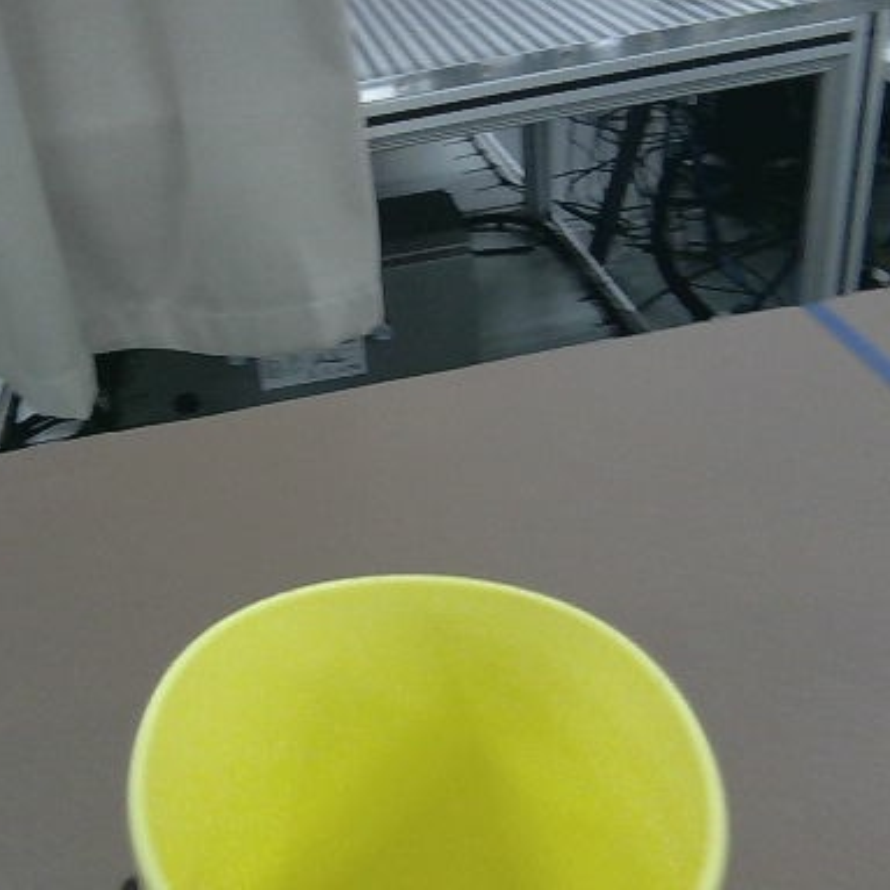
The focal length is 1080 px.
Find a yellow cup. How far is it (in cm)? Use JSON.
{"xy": [377, 733], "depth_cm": 16.8}
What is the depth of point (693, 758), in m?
0.134
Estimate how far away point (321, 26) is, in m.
0.976
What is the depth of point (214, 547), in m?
0.414
